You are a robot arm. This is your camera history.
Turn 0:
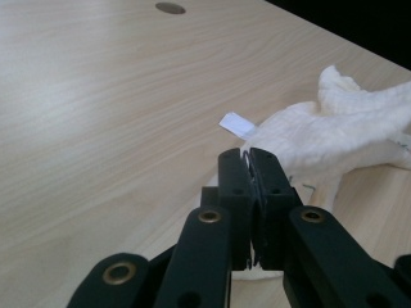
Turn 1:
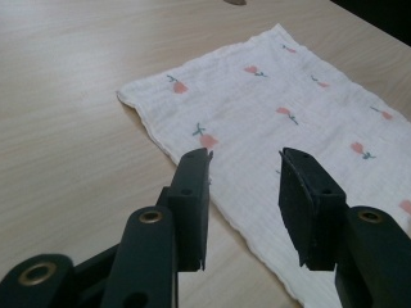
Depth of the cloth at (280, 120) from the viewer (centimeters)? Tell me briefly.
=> Depth: 28.8 cm.
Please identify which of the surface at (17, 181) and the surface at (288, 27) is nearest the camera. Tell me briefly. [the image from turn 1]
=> The surface at (17, 181), I think.
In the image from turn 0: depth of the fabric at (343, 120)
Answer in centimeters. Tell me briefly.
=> About 20.8 cm from the camera.
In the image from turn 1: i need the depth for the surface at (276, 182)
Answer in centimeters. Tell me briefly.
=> 23.4 cm from the camera.
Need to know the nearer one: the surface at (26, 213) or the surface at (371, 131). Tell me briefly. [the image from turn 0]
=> The surface at (26, 213) is closer to the camera.
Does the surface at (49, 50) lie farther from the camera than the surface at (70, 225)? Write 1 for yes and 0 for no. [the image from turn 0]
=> 1
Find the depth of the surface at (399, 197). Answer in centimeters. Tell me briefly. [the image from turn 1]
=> The depth is 24.8 cm.
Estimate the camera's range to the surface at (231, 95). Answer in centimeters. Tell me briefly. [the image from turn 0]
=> Around 30.8 cm.
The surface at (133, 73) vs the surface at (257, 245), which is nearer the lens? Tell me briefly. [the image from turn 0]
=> That would be the surface at (257, 245).
